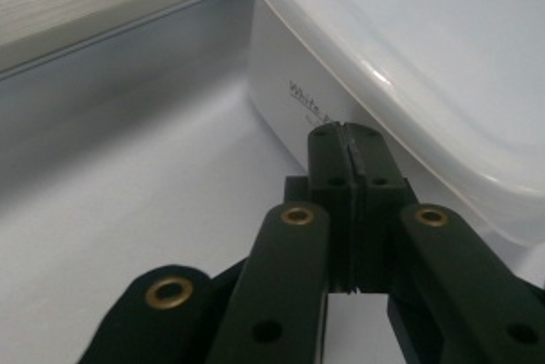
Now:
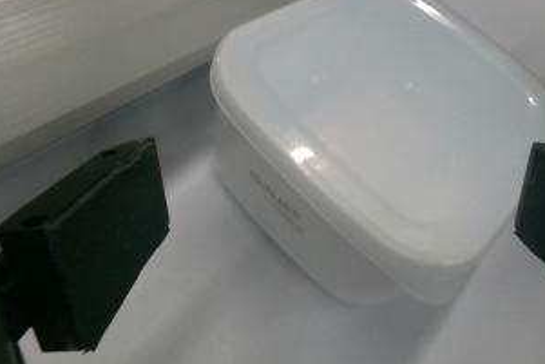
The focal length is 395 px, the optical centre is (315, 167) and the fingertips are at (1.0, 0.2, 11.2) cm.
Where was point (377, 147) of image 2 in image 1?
[450, 51]
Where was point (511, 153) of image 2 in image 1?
out of view
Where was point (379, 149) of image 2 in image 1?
[453, 53]
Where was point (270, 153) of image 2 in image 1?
[318, 42]
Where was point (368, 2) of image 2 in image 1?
out of view
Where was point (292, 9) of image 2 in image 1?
out of view
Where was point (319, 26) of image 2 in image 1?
out of view
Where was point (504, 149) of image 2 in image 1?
out of view
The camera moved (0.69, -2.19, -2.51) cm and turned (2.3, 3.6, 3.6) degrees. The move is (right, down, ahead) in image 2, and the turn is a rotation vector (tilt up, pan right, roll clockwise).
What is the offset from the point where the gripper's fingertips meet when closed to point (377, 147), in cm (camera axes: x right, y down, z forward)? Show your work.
In image 1: (450, 51)
Lens distortion: small
With the camera's turn undone = (450, 51) rotated by (-2.3, -3.6, -3.6) degrees = (415, 63)
Shift in y = 63 - 147 = -84 px
Pixels from centre = 63 - 167 = -104 px
Depth = (focal length * move down - pixels from centre * move ahead) / shift = (395 * (-2.19) - (-104) * (-2.51)) / (-84) = (-865.05 - 261.04) / (-84) = -1126.09 / (-84) = 13.4 cm
Right of the camera = (x - centre x) * depth / focal length = (377 - 315) * 13.4 / 395 = 2.1 cm
Down from the camera = (y - centre y) * depth / focal length = (147 - 167) * 13.4 / 395 = -0.7 cm
Offset = (right, down, depth) - fingertips = (2.1, -0.7, 13.4) - (1.0, 0.2, 11.2) = (1.1, -0.9, 2.2) cm
Between the fingers? no
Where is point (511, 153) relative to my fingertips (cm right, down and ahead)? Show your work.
In image 1: out of view, so can't triangulate
Depth by eye ≈ 14.9 cm
Right of the camera = (x - centre x) * depth / focal length = (511 - 315) * 14.9 / 395 = 7.4 cm
Down from the camera = (y - centre y) * depth / focal length = (153 - 167) * 14.9 / 395 = -0.5 cm
Offset = (right, down, depth) - fingertips = (7.4, -0.5, 14.9) - (1.0, 0.2, 11.2) = (6.4, -0.7, 3.7) cm
Between the fingers? no
